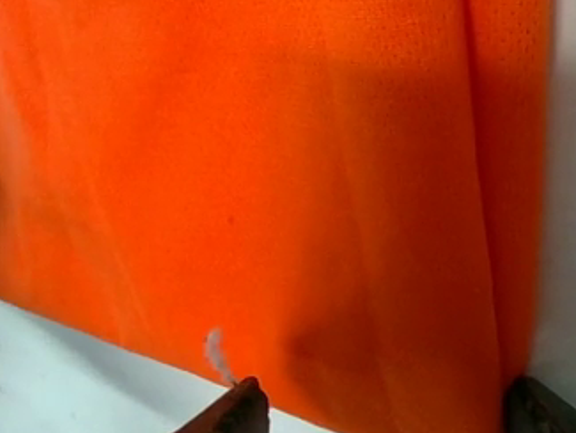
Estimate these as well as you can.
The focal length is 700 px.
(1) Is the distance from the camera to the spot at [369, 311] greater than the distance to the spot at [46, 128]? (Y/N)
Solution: N
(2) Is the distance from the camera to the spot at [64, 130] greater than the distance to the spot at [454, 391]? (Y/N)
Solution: Y
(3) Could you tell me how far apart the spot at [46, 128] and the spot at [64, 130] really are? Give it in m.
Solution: 0.009
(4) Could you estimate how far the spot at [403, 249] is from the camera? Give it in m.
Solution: 0.132
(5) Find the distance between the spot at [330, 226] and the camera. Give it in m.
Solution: 0.145
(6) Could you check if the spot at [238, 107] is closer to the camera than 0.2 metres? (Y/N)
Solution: Y
